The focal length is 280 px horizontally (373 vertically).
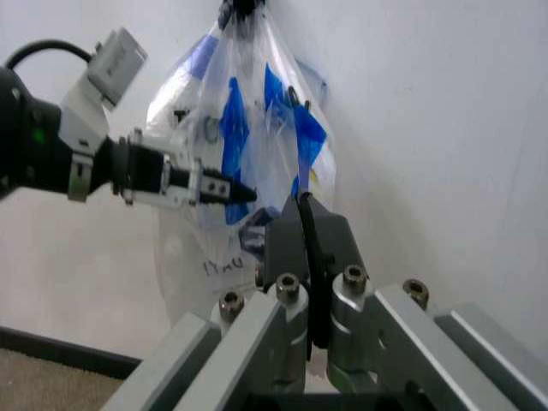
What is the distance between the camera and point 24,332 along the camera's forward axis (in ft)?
2.362

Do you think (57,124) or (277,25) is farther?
(277,25)

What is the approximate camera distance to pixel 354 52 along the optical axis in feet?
1.323

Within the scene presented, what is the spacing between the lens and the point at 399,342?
0.068 meters

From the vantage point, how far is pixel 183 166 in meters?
0.230

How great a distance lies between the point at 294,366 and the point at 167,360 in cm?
4.0

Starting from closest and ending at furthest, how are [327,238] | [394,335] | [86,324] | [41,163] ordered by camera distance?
[394,335] < [327,238] < [41,163] < [86,324]

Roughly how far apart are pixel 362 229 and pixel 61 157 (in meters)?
0.398

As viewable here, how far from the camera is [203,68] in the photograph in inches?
16.79

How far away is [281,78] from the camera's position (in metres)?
0.371

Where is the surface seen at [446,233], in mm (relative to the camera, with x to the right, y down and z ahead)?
(270, 29, 424)

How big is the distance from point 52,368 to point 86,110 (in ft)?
2.418

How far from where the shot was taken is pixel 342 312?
87mm

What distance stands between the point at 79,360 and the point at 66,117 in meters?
0.683

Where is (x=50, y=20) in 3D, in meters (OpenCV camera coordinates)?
(-0.411, -0.262, 0.510)

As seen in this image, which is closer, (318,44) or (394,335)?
(394,335)

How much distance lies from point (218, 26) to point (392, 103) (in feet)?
0.893

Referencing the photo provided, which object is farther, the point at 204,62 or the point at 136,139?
the point at 204,62

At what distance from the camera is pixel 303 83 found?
14.38 inches

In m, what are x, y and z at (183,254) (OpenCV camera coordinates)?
(-0.153, 0.061, 0.484)

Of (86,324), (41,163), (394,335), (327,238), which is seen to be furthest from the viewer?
(86,324)

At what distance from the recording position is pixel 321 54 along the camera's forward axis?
41.4 centimetres

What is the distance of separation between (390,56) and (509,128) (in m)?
0.178
